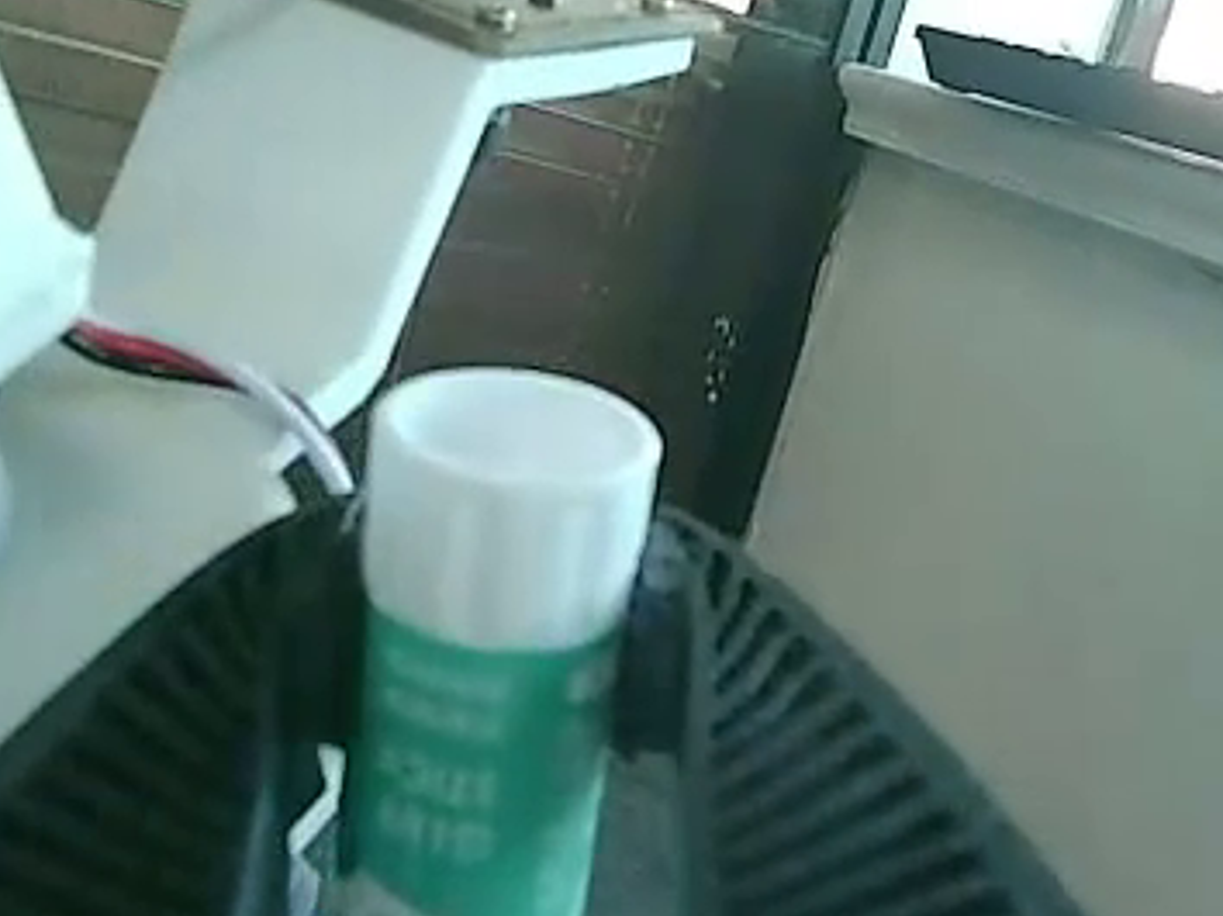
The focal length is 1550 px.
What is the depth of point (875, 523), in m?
0.648
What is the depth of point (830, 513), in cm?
67.1
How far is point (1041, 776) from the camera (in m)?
0.567
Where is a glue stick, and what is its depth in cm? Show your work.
Pixel: (481, 748)
Endpoints: (359, 712), (609, 746)
Size in the image = √((609 - 359)² + (746 - 712)²) = 252 px
True size ≈ 1.9 cm
Depth = focal length · true size / size in the image = 1550 · 1.9 / 252 = 11.7 cm
